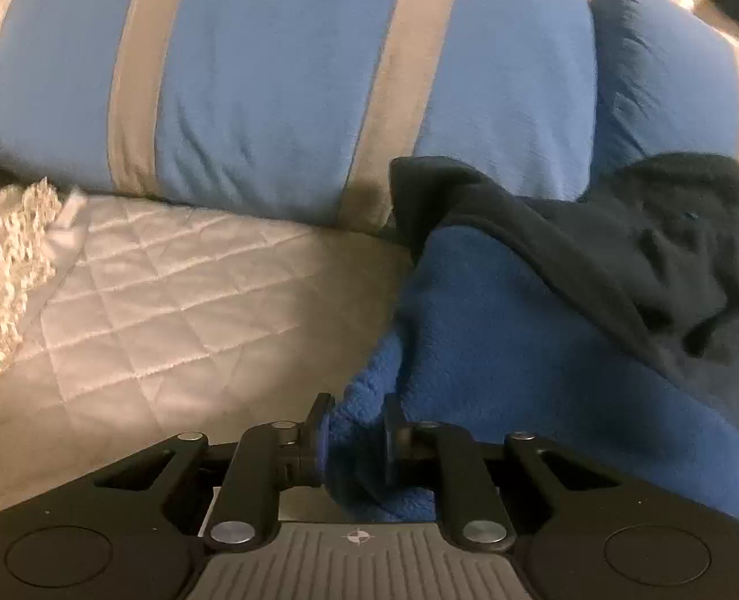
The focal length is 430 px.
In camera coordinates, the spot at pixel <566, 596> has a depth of 42 mm.
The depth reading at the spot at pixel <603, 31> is 315 mm.
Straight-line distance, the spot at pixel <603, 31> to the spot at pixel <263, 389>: 444 mm.
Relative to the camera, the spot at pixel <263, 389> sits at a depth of 218 mm.
